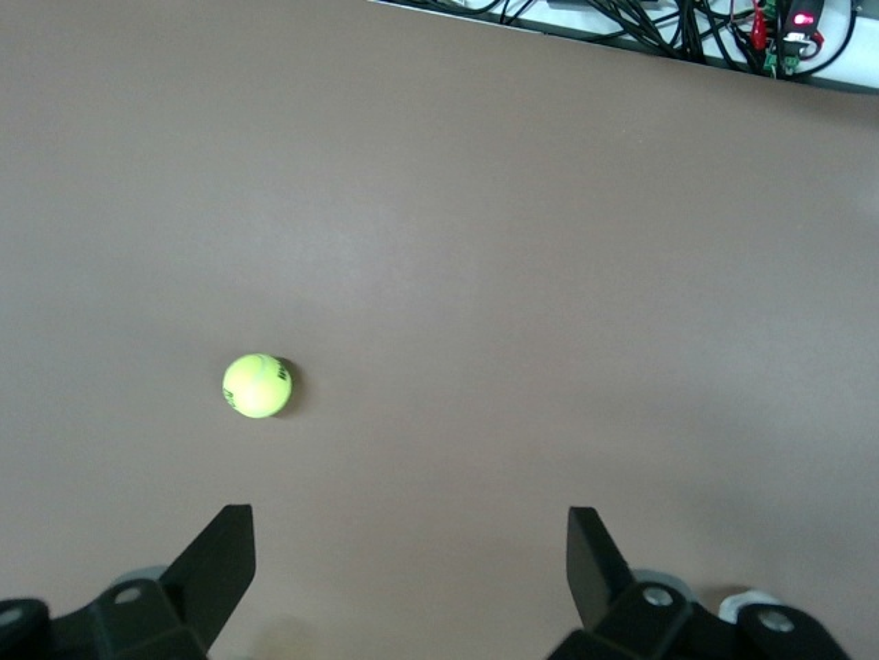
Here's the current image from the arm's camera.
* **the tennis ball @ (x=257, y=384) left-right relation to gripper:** Left
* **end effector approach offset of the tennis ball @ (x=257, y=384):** 15 in
